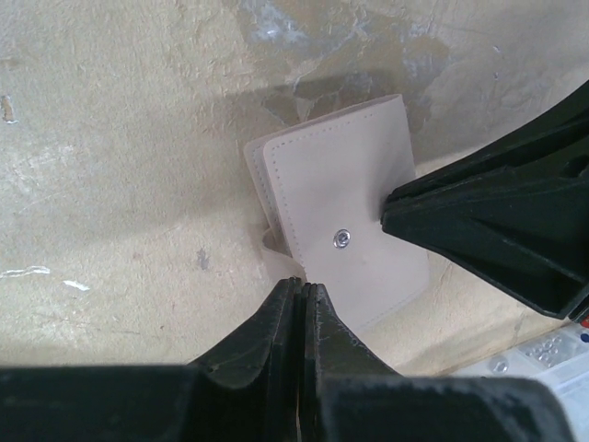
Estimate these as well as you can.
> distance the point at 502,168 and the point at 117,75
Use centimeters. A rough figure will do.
15 cm
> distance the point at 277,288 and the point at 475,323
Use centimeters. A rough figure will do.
20 cm
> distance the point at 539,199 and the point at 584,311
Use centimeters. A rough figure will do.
5 cm
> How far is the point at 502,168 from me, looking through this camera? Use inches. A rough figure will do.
5 in
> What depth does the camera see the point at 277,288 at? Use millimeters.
129 mm
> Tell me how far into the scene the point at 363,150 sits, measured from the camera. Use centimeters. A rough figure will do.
17 cm
